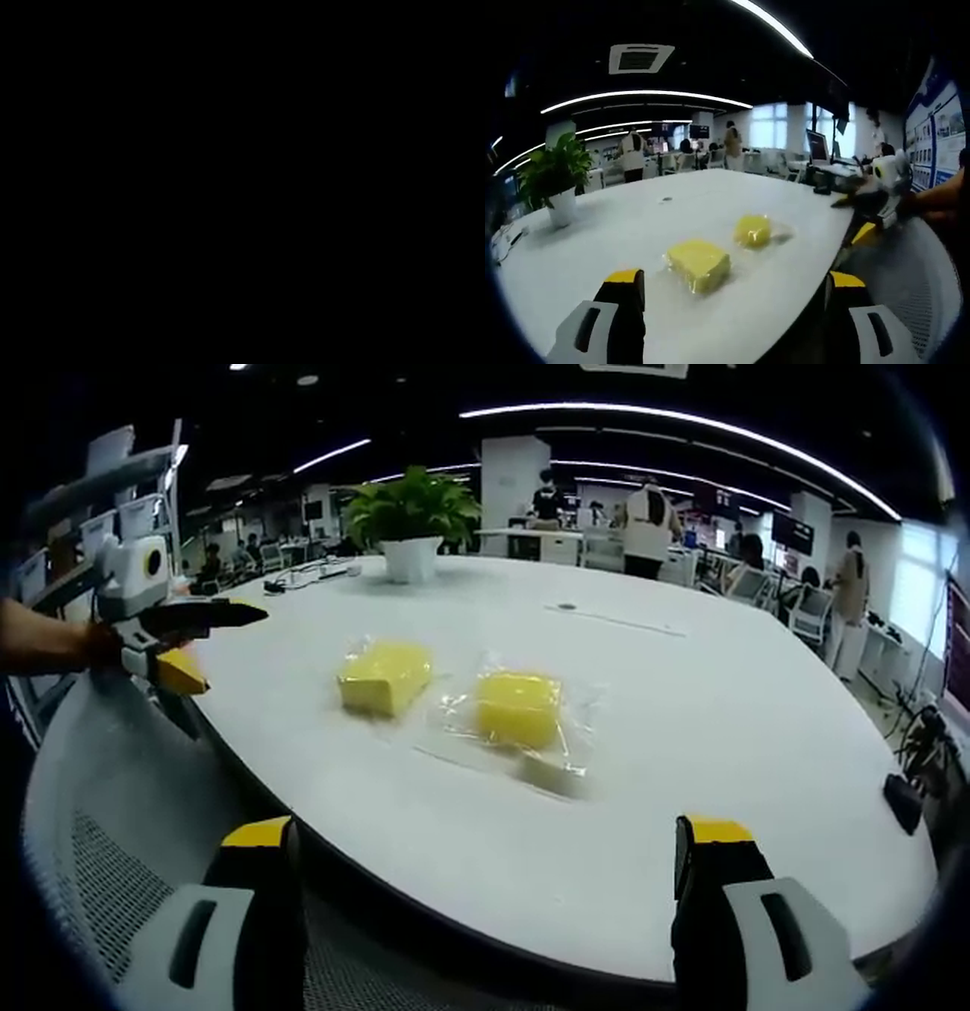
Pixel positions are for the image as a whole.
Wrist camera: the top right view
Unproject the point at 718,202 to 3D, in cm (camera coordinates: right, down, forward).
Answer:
(-6.4, 1.6, 58.9)

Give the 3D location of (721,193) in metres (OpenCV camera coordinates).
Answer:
(-0.064, -0.025, 0.712)

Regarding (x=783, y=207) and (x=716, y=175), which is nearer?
(x=783, y=207)

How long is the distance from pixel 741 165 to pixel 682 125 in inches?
135.69

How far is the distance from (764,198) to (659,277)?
504 millimetres

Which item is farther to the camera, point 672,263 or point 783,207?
point 783,207

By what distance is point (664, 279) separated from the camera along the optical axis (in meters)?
0.230

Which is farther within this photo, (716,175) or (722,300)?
(716,175)

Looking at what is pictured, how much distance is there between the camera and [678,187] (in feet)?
2.587

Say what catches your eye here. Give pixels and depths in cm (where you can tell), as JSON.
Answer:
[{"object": "rounder yellow silicone block", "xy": [752, 229], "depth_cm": 32.9}, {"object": "green potted plant", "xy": [553, 182]}, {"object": "grey mesh chair", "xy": [909, 280]}, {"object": "big white table", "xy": [637, 227], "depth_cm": 38.5}]

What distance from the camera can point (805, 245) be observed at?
332mm

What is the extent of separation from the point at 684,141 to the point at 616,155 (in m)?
1.255

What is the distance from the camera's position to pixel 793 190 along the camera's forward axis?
75.7 cm

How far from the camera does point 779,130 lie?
474.4 cm

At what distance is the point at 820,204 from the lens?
58.1 cm

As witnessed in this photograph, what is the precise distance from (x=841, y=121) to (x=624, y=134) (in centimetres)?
677.7

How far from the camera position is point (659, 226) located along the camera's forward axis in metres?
0.405

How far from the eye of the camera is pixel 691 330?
0.480ft
